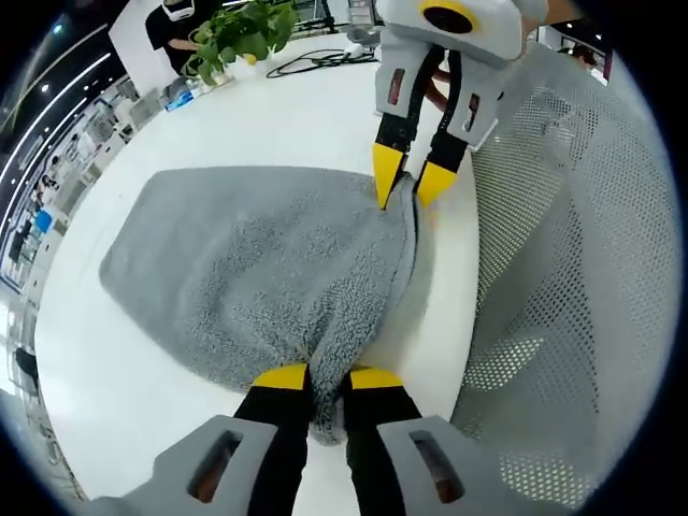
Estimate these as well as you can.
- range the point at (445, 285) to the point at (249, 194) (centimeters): 17.2
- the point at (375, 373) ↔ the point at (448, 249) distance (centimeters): 10.4
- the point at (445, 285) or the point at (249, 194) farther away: point at (249, 194)
